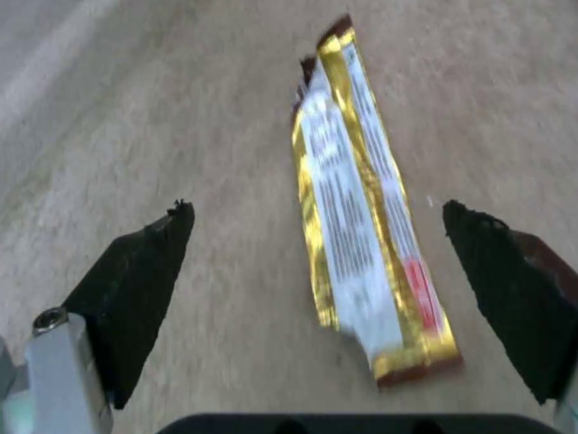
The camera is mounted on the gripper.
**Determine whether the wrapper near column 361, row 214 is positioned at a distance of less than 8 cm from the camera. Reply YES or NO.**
NO

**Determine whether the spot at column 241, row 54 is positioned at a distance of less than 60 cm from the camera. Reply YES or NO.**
YES

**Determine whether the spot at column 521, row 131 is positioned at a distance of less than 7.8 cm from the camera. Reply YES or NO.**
NO

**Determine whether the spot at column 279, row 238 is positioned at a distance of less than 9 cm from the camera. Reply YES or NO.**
NO

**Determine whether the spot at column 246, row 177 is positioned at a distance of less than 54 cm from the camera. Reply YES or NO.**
YES

